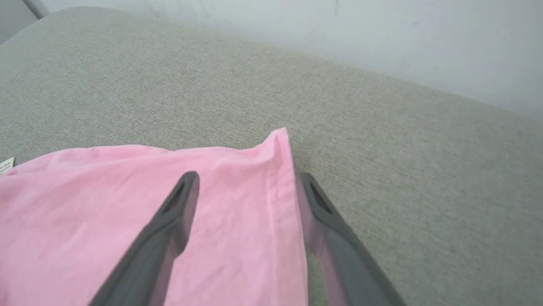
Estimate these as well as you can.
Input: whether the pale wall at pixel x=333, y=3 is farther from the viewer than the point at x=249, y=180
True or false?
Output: true
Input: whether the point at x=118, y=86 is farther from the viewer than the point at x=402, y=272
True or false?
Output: true
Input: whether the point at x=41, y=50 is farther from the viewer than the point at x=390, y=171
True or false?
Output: true
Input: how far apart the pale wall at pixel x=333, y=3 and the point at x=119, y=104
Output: approx. 31.0 centimetres
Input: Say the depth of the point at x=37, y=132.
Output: approx. 23.5 centimetres
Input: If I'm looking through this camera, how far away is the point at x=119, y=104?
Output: approx. 25.3 centimetres
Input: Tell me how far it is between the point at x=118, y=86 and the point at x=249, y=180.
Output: approx. 20.3 centimetres
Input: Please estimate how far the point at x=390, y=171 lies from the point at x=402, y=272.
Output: approx. 7.3 centimetres
